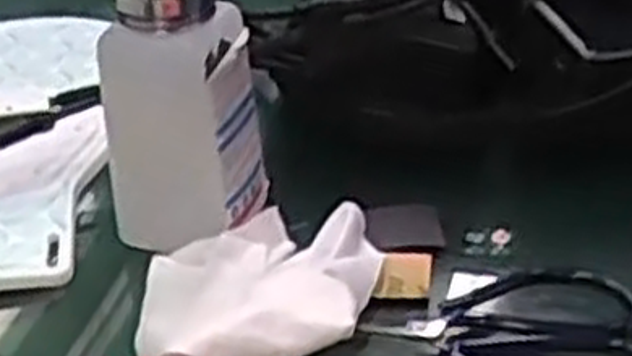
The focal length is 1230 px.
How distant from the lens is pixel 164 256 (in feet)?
1.723

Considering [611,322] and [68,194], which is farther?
[68,194]

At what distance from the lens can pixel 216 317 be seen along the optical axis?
1.562ft

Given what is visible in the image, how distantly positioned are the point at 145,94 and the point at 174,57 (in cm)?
2.0

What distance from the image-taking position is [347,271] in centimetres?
49.8

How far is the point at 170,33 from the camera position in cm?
49.0

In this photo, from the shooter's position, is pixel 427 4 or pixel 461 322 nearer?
pixel 461 322

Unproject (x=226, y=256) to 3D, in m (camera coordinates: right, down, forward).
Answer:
(-0.038, 0.033, 0.521)

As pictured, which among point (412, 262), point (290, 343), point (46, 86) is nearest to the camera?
point (290, 343)

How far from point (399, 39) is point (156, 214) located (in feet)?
0.469

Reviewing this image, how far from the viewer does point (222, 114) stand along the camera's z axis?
506 millimetres

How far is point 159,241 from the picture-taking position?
21.18 inches

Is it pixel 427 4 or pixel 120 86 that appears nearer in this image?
pixel 120 86

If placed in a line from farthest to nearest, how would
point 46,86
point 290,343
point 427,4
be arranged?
1. point 46,86
2. point 427,4
3. point 290,343

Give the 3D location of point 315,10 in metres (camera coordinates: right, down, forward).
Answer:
(0.000, -0.077, 0.565)

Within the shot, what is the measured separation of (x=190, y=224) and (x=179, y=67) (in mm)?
74

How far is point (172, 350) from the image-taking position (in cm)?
46.1

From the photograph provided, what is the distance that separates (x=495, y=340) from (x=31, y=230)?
0.702ft

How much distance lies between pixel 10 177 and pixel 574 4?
11.20 inches

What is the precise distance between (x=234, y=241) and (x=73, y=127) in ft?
0.488

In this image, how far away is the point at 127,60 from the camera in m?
0.493

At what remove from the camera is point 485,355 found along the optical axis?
0.480m

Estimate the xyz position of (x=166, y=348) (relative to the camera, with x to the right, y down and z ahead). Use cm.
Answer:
(-5.6, 6.4, 46.3)
